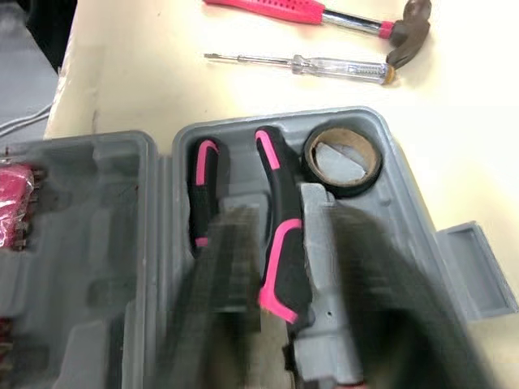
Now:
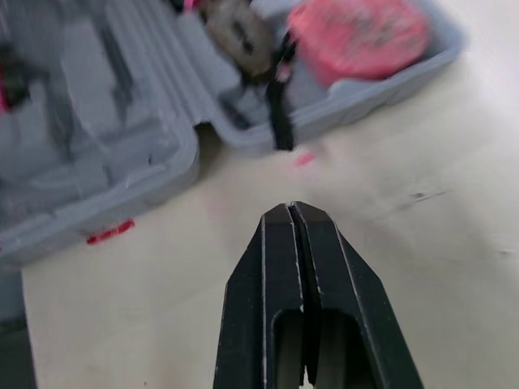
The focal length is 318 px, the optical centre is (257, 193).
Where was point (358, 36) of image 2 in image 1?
out of view
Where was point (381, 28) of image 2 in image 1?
out of view
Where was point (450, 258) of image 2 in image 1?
out of view
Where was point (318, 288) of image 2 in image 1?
on the gripper
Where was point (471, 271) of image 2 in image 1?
out of view
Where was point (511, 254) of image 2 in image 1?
out of view
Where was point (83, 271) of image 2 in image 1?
out of view
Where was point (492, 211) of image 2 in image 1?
out of view
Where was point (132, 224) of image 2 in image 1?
out of view
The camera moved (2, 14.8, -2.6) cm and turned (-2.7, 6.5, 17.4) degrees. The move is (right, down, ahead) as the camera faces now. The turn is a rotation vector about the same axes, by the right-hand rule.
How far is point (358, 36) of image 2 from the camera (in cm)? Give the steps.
Match in image 1: out of view, so can't triangulate
Depth by eye ≈ 14.1 cm
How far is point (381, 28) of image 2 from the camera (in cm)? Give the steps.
Match in image 1: out of view, so can't triangulate
Depth by eye ≈ 14.4 cm
